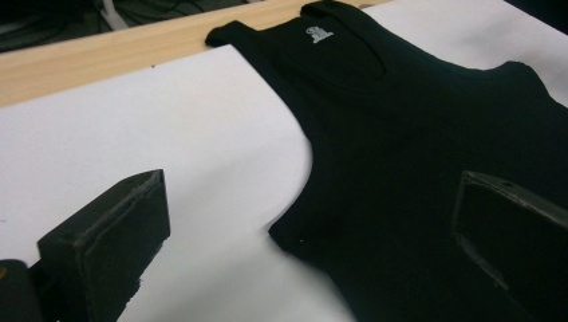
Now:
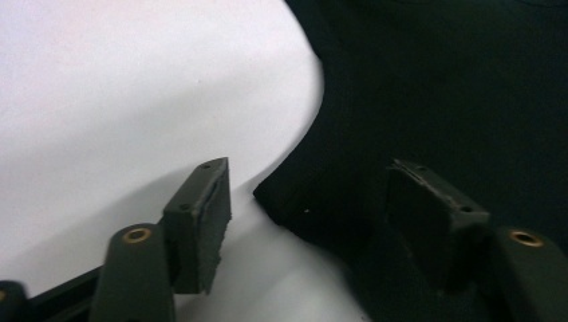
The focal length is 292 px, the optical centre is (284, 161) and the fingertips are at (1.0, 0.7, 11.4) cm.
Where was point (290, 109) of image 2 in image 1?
[288, 179]
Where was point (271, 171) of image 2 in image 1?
[278, 218]
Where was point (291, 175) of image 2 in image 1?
[291, 220]
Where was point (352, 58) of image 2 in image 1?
[333, 139]
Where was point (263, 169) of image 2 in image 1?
[273, 218]
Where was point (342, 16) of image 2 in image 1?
[325, 109]
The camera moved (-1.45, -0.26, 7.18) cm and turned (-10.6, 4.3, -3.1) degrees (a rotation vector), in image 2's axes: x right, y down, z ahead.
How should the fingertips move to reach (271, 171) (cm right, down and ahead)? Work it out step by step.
In image 1: (278, 218)
Lens distortion: small
Without the rotation = (278, 218) rotated by (10.6, -4.3, 3.1) degrees = (255, 162)
Shift in x = 255 − 271 = -16 px
Pixels from centre = 255 − 284 = -29 px
Depth = (focal length × move right − pixels from centre × move ahead) ÷ shift = (292 × (-1.45) − (-29) × 7.18) ÷ (-16) = (-423.4 − (-208.22)) ÷ (-16) = -215.18 ÷ (-16) = 13.4 cm
Right of the camera = (x − centre x) × depth ÷ focal length = (271 − 284) × 13.4 ÷ 292 = -0.6 cm
Down from the camera = (y − centre y) × depth ÷ focal length = (171 − 161) × 13.4 ÷ 292 = 0.5 cm
Offset = (right, down, depth) − fingertips = (-0.6, 0.5, 13.4) − (1.0, 0.7, 11.4) = (-1.6, -0.2, 2.0) cm
Between the fingers? no
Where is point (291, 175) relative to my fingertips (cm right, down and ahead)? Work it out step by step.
In image 1: (291, 220)
Lens distortion: small
Without the rotation = (291, 220) rotated by (10.6, -4.3, 3.1) degrees = (267, 165)
Shift in x = 267 − 291 = -24 px
Pixels from centre = 267 − 284 = -17 px
Depth = (focal length × move right − pixels from centre × move ahead) ÷ shift = (292 × (-1.45) − (-17) × 7.18) ÷ (-24) = (-423.4 − (-122.06)) ÷ (-24) = -301.34 ÷ (-24) = 12.6 cm
Right of the camera = (x − centre x) × depth ÷ focal length = (291 − 284) × 12.6 ÷ 292 = 0.3 cm
Down from the camera = (y − centre y) × depth ÷ focal length = (175 − 161) × 12.6 ÷ 292 = 0.6 cm
Offset = (right, down, depth) − fingertips = (0.3, 0.6, 12.6) − (1.0, 0.7, 11.4) = (-0.7, -0.1, 1.2) cm
Between the fingers? maybe
